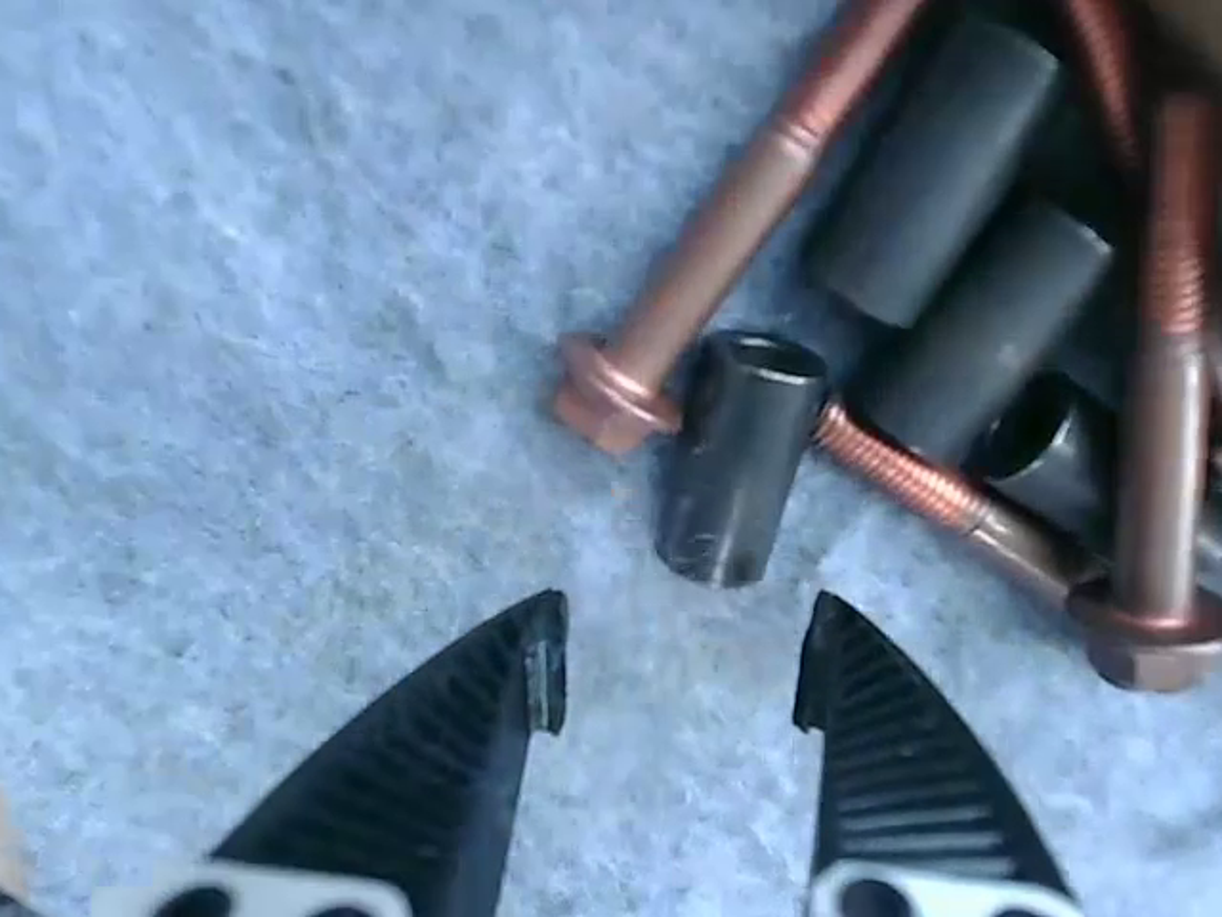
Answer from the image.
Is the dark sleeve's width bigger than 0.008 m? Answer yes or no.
yes

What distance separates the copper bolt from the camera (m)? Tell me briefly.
About 0.112 m.

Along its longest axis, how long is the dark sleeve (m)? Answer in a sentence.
It's about 0.037 m long.

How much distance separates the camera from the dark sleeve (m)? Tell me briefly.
Somewhere near 0.120 m.

